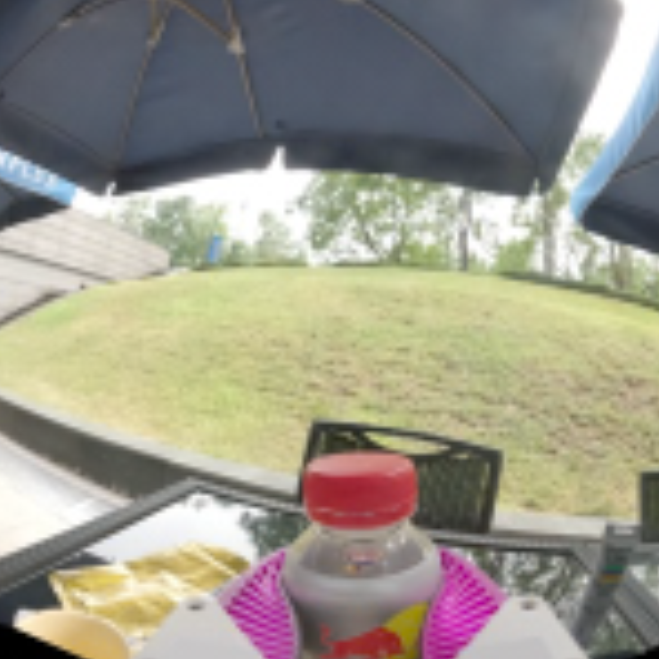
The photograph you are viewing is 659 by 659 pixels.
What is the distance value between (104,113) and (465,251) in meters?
4.325

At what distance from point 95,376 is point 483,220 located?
5004 mm

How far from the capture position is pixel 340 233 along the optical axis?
203.60 inches

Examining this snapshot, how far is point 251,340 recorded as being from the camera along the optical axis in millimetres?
4174

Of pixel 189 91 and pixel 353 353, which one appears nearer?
pixel 189 91

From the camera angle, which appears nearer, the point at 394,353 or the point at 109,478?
the point at 109,478

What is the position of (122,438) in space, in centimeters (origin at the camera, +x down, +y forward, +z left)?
(69.7, 234.7, 145.1)

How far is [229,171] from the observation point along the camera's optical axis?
6.362 ft

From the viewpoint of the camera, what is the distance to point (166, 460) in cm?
212.4

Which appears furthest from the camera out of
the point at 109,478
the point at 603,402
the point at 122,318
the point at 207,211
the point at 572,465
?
the point at 207,211

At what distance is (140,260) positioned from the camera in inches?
233.40

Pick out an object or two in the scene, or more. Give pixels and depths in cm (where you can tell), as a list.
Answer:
- clear plastic bottle (358, 603)
- grassy slope (349, 336): 415.2 cm
- glass patio table (527, 581)

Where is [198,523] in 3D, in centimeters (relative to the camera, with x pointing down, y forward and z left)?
(29.4, 53.2, 21.3)

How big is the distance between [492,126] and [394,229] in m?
3.561

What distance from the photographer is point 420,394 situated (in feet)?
10.932

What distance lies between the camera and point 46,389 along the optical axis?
11.210 ft

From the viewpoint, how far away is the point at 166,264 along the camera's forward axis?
581.6 cm

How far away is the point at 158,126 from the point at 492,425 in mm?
3229
